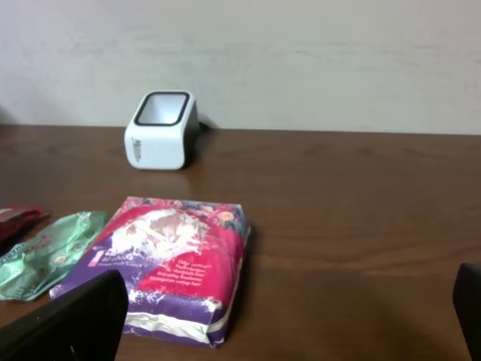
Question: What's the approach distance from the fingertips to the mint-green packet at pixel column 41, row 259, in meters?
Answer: 0.162 meters

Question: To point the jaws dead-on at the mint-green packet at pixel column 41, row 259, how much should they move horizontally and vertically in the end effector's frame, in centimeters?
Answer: 22.1 centimeters left, 11.6 centimeters down

